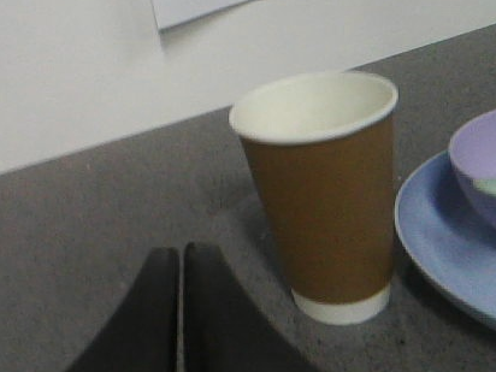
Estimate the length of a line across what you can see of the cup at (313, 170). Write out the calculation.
Real size ~ 13.9 cm
Edge pixels: (313, 74), (313, 319)
Size in the image = 319 - 74 = 245 px
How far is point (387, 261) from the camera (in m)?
0.326
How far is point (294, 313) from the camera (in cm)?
33.2
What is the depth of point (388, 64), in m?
0.653
